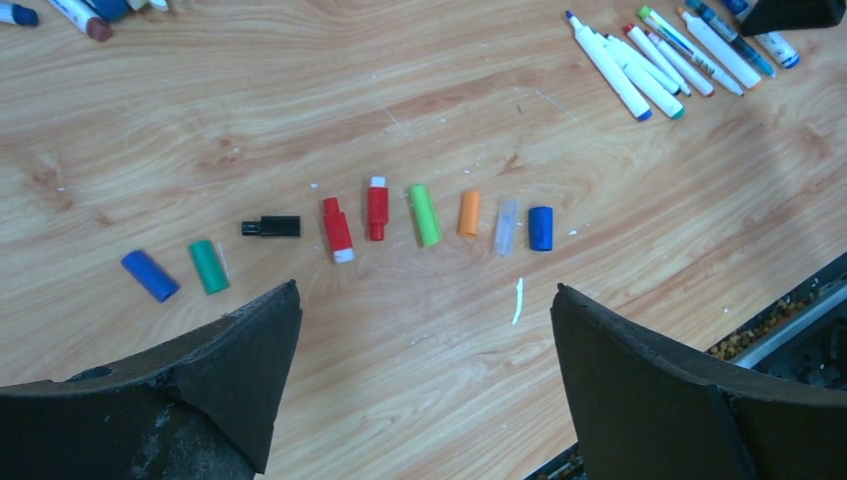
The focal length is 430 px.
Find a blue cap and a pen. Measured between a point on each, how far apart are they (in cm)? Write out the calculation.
Blue cap: pixel (154, 279), depth ~ 23.4 cm
Pen: pixel (715, 22), depth ~ 40.6 cm
Offset across the image ~ 48.1 cm
Depth offset = 40.6 - 23.4 = 17.2 cm
Distance = sqrt(offset across the image**2 + depth offset**2) = sqrt(48.1**2 + 17.2**2) = 51.1 cm
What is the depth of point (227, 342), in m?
0.094
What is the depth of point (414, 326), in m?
0.284
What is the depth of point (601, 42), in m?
0.359
